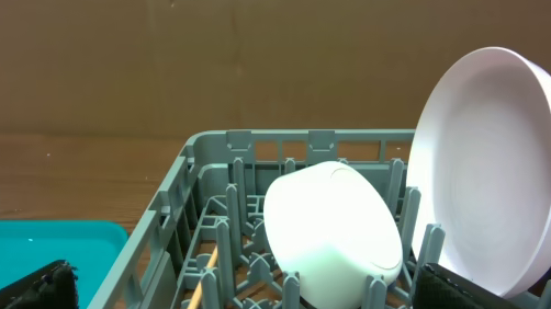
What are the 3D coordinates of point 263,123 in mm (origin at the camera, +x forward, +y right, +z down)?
(628, -22, -55)

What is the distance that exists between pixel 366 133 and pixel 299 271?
21.7cm

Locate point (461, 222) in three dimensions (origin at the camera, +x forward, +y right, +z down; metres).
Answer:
(0.301, 0.149, 0.055)

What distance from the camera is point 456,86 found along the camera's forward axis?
1.002ft

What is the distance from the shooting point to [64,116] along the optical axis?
26.42 inches

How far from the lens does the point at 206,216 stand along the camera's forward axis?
406mm

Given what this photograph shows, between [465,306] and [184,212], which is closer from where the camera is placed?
[465,306]

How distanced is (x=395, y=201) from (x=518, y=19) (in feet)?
1.119

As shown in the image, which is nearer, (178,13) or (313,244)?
(313,244)

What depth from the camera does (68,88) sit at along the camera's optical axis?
2.108ft

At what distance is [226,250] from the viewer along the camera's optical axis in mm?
281

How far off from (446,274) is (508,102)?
21.5cm

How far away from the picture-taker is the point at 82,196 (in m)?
0.479

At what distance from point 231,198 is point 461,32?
1.428 ft

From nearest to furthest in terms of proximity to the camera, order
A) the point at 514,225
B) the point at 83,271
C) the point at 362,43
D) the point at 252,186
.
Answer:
the point at 514,225 < the point at 83,271 < the point at 252,186 < the point at 362,43

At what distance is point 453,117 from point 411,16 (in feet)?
0.916

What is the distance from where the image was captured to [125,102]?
0.641 meters

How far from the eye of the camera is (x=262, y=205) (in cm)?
43.7

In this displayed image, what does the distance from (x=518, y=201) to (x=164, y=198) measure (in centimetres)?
26.1

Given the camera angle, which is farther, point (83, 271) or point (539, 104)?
point (83, 271)

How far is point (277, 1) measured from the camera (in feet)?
1.776

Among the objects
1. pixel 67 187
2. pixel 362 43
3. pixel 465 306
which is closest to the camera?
pixel 465 306

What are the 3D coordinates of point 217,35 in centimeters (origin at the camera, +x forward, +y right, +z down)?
(57.2, -9.5, -19.4)
